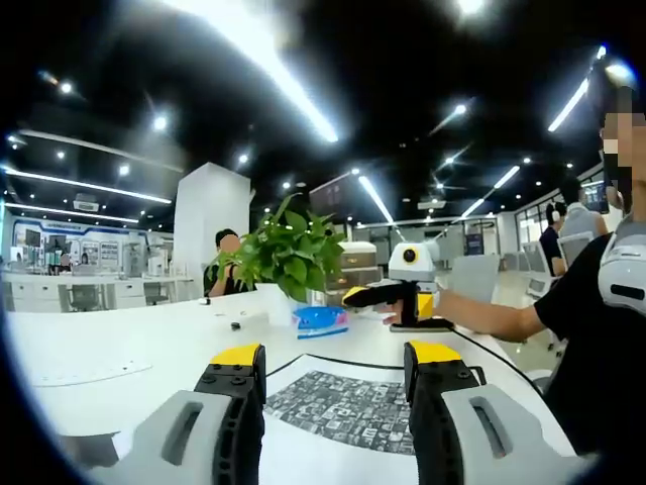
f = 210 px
> Which one is deeper in the image, the plant located at (288, 253) or pixel (365, 105)? Reply in plain English.
Pixel (365, 105) is further.
> Can you tell me which is farther away, pixel (282, 347) or pixel (370, 126)? Reply in plain English.
Pixel (370, 126) is further away.
> Identify the one closer to the camera: pixel (488, 245) or pixel (323, 190). Reply in plain English.
Should be pixel (323, 190).
